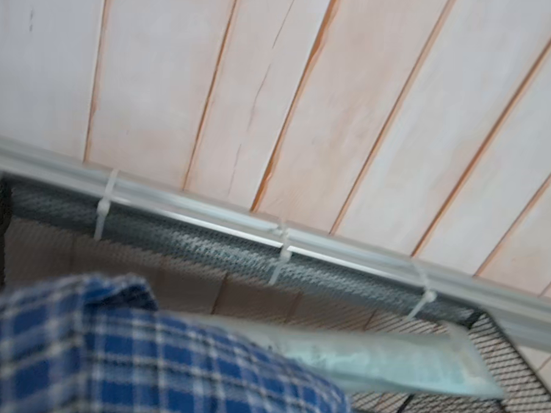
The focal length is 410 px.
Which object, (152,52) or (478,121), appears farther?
(478,121)

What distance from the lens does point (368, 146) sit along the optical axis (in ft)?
0.946

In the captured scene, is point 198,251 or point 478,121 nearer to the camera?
point 198,251

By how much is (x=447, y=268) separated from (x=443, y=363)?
107 mm

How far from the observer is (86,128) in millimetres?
249

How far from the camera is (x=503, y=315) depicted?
12.84 inches

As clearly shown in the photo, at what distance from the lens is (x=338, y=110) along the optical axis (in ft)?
0.898

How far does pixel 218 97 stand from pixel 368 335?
16.5 cm

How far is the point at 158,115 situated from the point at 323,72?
0.338 ft

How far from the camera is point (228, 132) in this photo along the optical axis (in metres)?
0.265

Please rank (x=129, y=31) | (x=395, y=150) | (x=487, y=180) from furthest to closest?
(x=487, y=180) > (x=395, y=150) > (x=129, y=31)

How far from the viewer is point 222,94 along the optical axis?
0.836 ft

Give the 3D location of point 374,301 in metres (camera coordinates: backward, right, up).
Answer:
(-0.302, 0.071, -0.066)

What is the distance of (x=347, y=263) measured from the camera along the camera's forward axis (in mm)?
289

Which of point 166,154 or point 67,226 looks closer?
point 67,226

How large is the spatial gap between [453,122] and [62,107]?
0.250 meters

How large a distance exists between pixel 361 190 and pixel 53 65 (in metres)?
0.210

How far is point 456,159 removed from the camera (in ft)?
1.002

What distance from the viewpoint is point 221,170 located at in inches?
10.87

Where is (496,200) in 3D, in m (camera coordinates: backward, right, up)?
(-0.327, 0.163, 0.002)

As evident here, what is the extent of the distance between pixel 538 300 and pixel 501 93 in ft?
0.593

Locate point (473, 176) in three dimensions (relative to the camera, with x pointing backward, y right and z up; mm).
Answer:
(-314, 140, 18)

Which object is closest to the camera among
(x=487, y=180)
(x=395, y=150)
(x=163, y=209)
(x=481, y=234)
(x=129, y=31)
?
(x=129, y=31)
